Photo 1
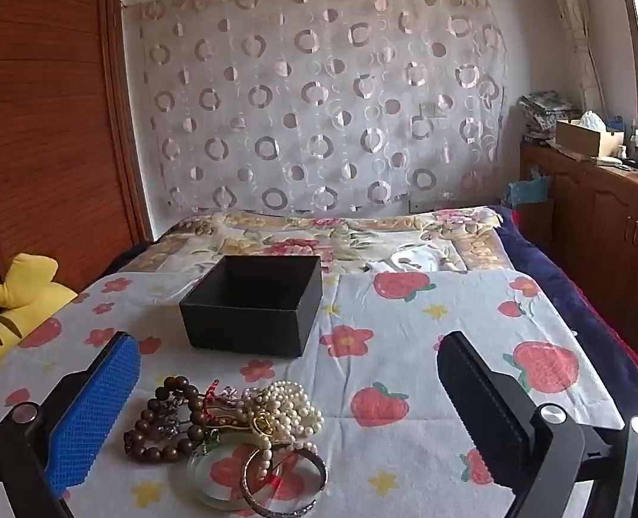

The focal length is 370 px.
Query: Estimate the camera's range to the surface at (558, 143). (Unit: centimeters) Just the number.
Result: 159.2
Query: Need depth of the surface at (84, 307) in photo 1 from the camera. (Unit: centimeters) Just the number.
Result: 47.3
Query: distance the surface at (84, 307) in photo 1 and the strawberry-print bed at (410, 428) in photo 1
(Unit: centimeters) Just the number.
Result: 47.7
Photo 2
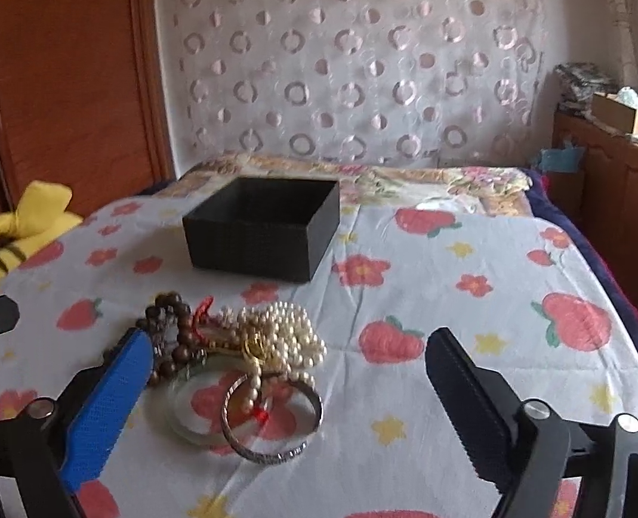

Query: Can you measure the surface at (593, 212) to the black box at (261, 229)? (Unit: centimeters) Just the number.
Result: 181.6
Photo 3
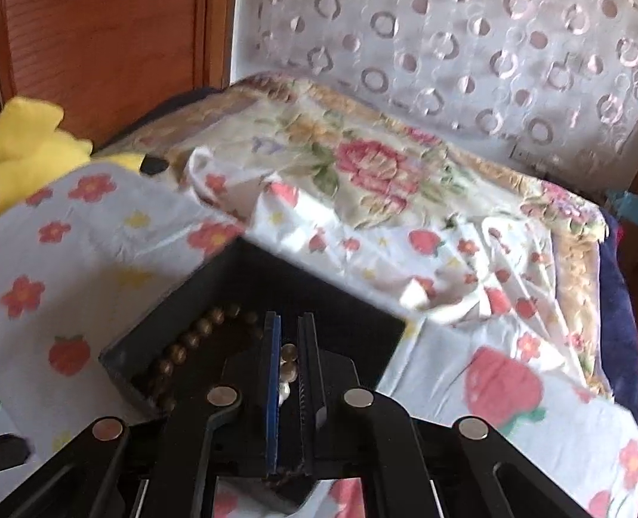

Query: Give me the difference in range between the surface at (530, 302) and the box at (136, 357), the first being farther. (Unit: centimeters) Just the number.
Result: 48.1
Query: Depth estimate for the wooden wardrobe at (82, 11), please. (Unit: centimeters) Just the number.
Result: 59.3
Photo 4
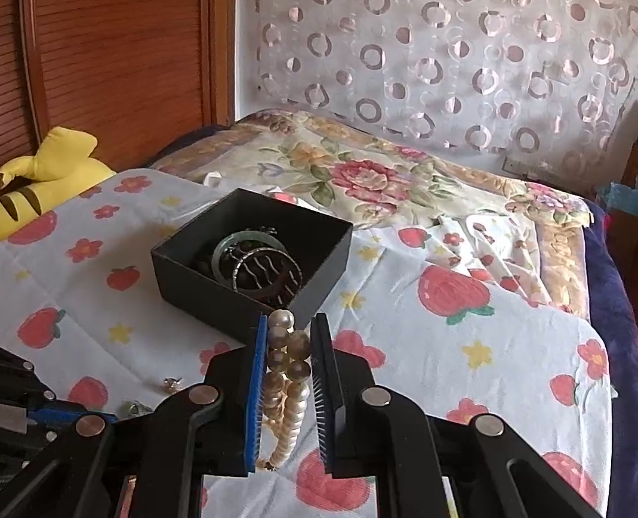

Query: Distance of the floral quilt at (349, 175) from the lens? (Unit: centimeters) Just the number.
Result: 112.9
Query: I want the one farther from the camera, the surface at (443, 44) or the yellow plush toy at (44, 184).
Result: surface at (443, 44)
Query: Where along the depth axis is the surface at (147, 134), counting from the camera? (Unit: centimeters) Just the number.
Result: 107.8
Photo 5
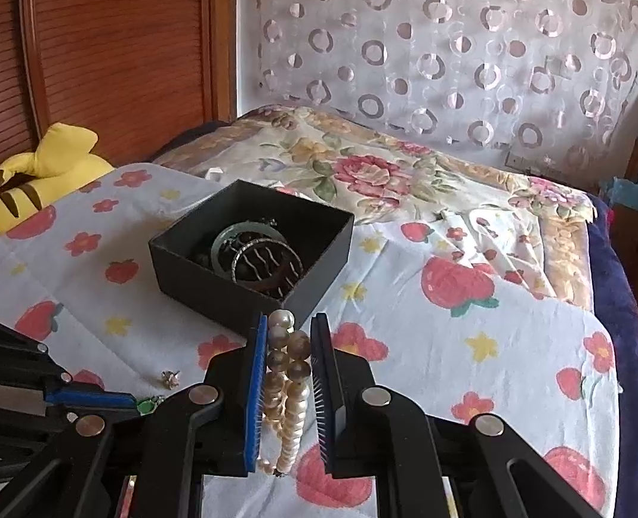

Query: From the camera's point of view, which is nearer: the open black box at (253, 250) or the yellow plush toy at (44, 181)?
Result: open black box
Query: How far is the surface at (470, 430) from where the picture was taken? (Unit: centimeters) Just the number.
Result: 6.7
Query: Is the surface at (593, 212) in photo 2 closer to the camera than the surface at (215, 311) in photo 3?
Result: No.
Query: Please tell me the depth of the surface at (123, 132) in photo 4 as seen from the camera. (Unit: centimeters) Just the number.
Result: 98.0
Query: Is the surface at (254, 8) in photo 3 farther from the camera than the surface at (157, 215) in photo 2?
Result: Yes.
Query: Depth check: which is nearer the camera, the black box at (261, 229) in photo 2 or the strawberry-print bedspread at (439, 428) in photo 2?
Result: strawberry-print bedspread
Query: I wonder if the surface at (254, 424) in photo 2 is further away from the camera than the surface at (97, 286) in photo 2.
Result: No.
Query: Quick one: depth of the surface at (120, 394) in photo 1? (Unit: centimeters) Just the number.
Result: 9.4
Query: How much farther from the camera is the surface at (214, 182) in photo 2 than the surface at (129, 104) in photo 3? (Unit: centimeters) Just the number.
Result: 39.3
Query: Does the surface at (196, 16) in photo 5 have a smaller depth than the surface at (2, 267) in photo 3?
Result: No.
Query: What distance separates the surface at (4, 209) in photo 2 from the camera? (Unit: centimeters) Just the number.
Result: 71.1
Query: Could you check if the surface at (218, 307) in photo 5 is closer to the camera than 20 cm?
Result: No.
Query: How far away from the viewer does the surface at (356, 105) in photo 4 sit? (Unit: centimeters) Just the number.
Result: 202.9
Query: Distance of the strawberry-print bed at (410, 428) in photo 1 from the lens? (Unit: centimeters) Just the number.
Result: 26.7
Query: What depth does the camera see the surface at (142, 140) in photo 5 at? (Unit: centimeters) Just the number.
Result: 106.7
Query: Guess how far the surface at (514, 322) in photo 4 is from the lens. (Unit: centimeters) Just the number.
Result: 32.3
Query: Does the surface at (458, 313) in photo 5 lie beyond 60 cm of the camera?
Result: No.
